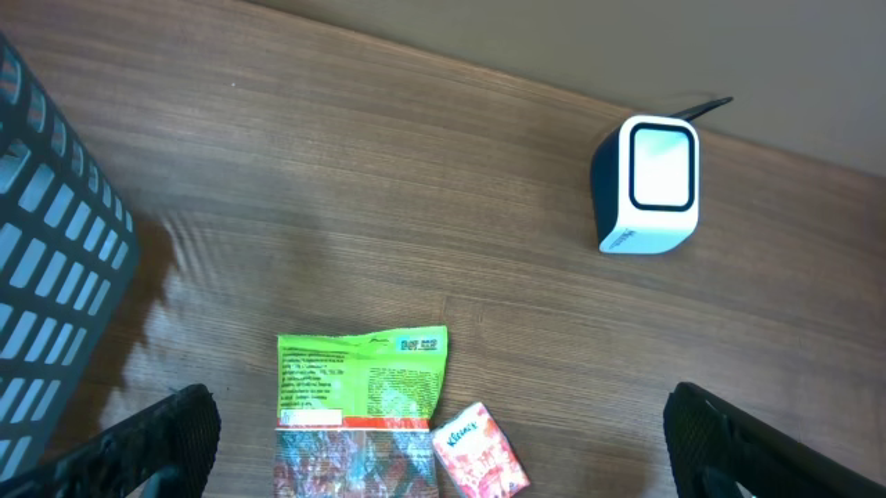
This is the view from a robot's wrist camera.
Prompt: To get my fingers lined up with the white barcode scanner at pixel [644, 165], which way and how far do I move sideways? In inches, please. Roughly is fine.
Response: Right: 8 in

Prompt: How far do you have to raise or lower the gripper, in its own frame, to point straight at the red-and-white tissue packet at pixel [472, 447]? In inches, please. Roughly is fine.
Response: Down: 9 in

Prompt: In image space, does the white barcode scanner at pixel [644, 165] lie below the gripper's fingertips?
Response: No

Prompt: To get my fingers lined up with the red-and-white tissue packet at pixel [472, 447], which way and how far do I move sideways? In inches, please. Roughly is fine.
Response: Right: 1 in

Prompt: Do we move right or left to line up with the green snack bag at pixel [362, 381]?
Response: Left

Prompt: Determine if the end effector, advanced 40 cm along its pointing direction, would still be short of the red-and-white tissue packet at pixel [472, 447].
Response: No

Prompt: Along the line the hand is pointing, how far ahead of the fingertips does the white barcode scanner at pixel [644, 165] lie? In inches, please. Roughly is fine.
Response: 14 in

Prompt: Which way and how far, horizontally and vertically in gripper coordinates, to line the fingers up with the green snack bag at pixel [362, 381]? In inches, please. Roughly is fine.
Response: Left: 3 in and down: 7 in

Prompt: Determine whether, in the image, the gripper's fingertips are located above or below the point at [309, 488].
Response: Above

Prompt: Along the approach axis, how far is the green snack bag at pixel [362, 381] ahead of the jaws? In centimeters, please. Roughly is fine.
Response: 21 cm

